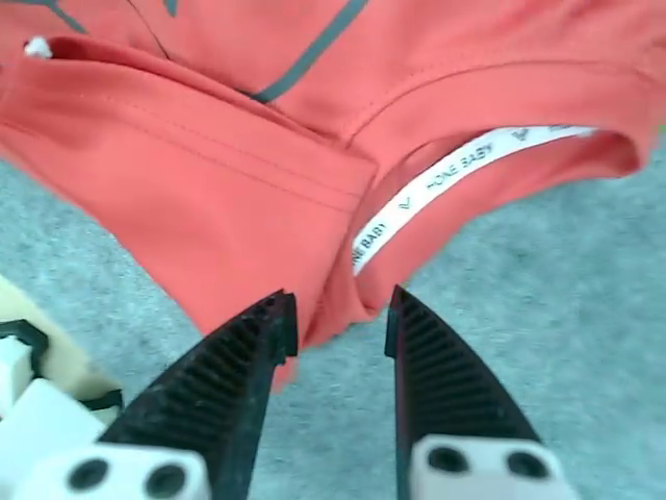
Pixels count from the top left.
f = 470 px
### What's the z-distance of the point at (x=608, y=213) from the camera?
17.7 cm

### What's the z-distance of the point at (x=505, y=401) from the camera?
9.0 cm

### What's the z-distance of the point at (x=662, y=427) from the camera?
22.3 cm

